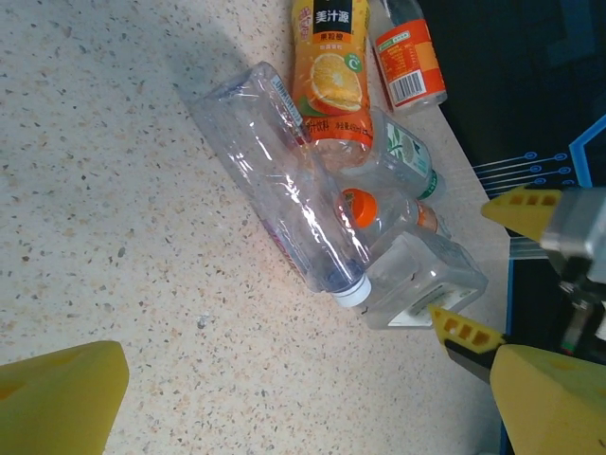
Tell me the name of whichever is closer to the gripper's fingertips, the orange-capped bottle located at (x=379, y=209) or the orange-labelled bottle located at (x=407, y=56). the orange-capped bottle
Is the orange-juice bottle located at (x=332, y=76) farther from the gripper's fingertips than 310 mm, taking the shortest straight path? no
